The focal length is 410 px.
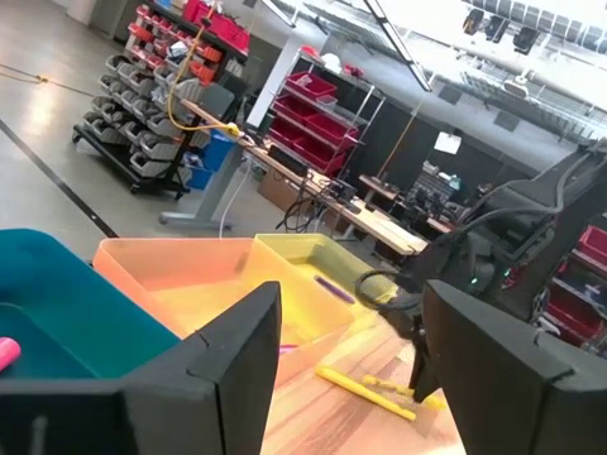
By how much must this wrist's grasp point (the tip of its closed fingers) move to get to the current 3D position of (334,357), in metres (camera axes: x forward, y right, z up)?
(0.425, 0.027, -0.150)

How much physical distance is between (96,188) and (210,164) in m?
1.001

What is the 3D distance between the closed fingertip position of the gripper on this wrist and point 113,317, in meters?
0.272

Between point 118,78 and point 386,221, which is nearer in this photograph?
point 386,221

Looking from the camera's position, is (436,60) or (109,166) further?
(436,60)

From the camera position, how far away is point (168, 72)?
9.686 feet

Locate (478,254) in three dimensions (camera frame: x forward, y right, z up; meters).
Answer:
(0.412, 0.180, -0.028)

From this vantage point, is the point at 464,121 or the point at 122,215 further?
the point at 464,121

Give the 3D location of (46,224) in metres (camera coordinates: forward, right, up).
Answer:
(2.151, -1.328, 0.016)

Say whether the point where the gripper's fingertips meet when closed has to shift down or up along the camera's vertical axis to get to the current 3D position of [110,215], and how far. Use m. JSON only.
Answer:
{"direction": "up", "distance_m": 0.094}

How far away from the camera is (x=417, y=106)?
5108 mm

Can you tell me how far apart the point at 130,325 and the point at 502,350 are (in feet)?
0.997

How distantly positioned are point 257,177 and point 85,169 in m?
2.180

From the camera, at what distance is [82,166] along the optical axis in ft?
9.876

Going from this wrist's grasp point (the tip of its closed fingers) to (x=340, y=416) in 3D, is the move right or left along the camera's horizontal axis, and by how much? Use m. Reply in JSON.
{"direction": "right", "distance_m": 0.025}

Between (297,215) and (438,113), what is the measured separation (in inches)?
113.35

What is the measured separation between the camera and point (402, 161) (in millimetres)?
4992

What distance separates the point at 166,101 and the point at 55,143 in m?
1.009

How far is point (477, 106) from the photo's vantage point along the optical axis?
4903mm

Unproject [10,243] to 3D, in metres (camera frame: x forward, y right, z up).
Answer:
(0.319, -0.224, -0.012)

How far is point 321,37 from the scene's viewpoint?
5.593m

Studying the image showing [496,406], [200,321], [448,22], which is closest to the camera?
[496,406]

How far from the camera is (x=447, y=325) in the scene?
0.089 meters

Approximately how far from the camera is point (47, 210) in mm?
2282

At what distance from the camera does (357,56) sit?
214.75 inches

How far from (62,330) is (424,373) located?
0.392m

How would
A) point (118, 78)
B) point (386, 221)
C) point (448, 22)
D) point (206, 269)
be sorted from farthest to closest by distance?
point (448, 22) → point (118, 78) → point (386, 221) → point (206, 269)
